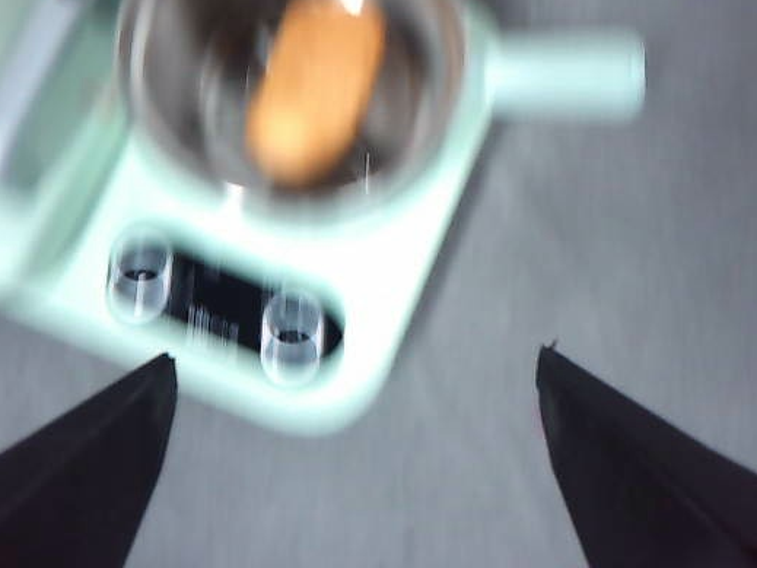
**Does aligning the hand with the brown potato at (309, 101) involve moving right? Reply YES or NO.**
NO

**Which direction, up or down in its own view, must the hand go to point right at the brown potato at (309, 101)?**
Up

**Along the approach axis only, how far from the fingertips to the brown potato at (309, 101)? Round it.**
19cm

